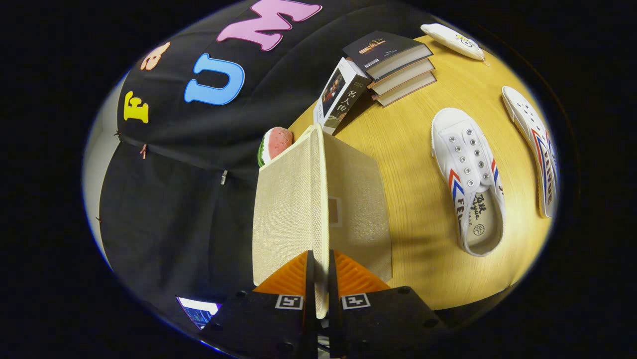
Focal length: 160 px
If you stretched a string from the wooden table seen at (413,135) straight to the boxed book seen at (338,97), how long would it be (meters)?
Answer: approx. 0.199 meters
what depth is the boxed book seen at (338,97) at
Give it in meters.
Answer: approx. 0.334 meters
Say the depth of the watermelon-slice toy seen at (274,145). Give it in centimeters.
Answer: approx. 59.4 centimeters
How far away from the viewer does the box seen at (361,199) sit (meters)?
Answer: approx. 0.228 meters
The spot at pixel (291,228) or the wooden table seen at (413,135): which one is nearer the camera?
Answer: the spot at pixel (291,228)
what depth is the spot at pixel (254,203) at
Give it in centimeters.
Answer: approx. 114.0 centimeters
